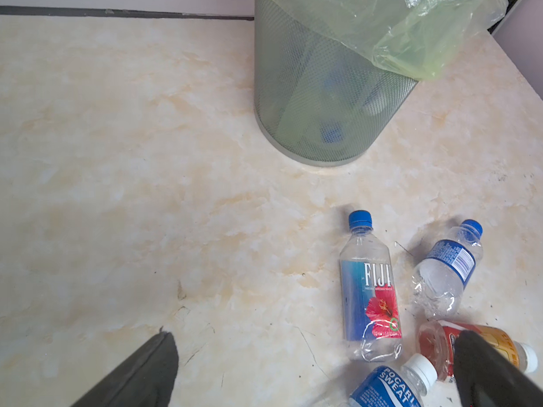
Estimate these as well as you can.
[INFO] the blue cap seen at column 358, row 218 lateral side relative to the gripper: right
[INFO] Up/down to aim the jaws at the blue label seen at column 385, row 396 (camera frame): down
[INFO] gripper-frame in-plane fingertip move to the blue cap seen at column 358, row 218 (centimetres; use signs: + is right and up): 6.4, -12.3
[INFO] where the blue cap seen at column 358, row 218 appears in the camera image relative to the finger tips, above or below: above
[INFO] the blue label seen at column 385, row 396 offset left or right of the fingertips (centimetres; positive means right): 7.1
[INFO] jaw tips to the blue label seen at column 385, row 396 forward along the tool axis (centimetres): 10.4
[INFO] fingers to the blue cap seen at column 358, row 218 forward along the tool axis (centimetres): 26.1
